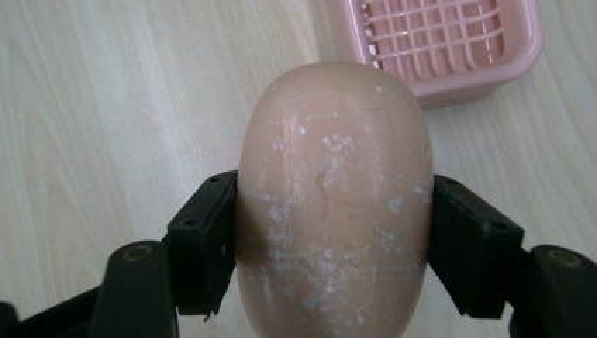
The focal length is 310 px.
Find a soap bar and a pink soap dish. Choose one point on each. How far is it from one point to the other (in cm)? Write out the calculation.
Soap bar: at (337, 169), depth ~ 6.9 cm
Pink soap dish: at (456, 45), depth ~ 14.6 cm
Offset across the image ~ 9.0 cm
Depth offset = 14.6 - 6.9 = 7.7 cm
Total distance = sqrt(offset across the image**2 + depth offset**2) = sqrt(9.0**2 + 7.7**2) = 11.8 cm
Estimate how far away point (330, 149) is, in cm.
6.9
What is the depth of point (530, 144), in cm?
16.4
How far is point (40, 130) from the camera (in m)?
0.17
